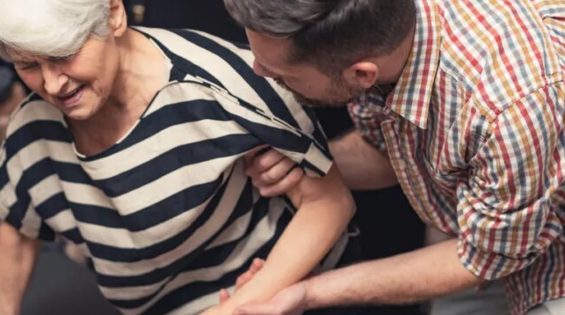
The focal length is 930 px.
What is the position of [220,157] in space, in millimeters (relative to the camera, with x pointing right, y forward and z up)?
(-106, 1609, 1)

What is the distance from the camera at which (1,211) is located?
181 centimetres

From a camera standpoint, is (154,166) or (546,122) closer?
(546,122)

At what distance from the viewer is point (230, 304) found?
5.45 ft

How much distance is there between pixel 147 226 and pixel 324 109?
0.79 meters

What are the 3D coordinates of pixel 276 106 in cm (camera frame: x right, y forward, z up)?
(-1, 162, 9)

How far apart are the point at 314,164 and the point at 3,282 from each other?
0.70m

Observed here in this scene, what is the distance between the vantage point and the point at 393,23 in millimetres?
1412

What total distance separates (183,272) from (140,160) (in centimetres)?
27

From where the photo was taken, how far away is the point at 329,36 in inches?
54.8

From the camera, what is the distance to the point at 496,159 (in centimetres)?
141

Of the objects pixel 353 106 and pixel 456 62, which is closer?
pixel 456 62

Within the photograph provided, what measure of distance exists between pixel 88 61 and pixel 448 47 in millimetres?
579

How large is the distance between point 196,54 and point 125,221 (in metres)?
0.33

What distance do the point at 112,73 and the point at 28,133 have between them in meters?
0.27

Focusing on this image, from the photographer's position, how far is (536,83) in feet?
4.50

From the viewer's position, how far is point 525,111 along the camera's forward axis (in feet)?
4.49

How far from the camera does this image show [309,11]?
136 cm

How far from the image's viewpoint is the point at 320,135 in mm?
1701

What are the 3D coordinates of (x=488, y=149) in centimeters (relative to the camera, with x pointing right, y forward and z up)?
(31, 141, 1)
